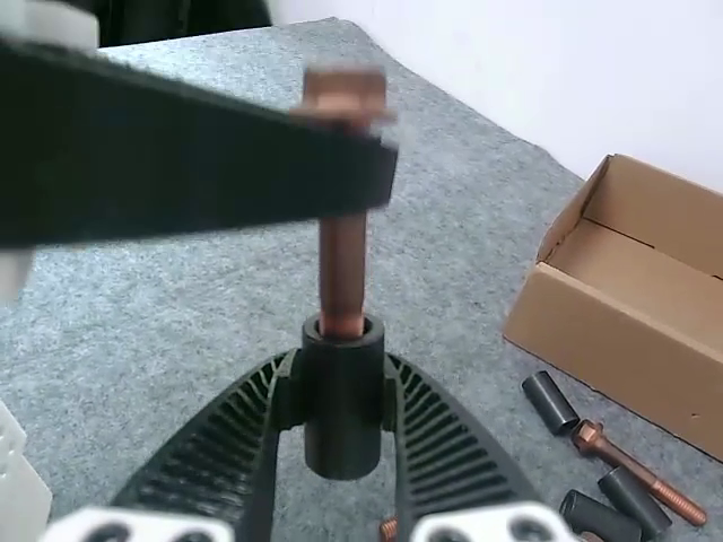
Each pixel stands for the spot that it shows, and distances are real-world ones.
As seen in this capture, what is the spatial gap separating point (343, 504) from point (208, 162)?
0.226m

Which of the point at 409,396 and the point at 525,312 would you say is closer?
the point at 409,396

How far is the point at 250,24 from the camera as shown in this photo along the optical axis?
769 millimetres

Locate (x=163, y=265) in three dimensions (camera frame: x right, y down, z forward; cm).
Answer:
(-14.3, -0.4, 34.9)

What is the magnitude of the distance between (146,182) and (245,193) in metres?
0.015

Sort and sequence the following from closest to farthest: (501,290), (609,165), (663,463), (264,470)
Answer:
(264,470) < (663,463) < (501,290) < (609,165)

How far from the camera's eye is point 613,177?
427 mm

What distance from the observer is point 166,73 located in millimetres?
539

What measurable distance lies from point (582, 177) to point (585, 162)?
0.016 meters

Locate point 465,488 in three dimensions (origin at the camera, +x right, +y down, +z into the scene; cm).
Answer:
(1.5, 3.6, 8.4)

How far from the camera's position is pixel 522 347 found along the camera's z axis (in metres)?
0.339

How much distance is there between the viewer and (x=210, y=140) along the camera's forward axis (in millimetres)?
70

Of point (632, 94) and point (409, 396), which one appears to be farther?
point (632, 94)

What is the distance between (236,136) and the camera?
73 mm

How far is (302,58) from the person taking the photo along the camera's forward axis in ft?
2.022

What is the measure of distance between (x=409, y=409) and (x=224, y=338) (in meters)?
0.230

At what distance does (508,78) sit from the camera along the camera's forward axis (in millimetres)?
546

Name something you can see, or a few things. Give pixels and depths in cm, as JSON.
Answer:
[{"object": "black sleeve", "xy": [340, 398], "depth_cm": 12.0}]
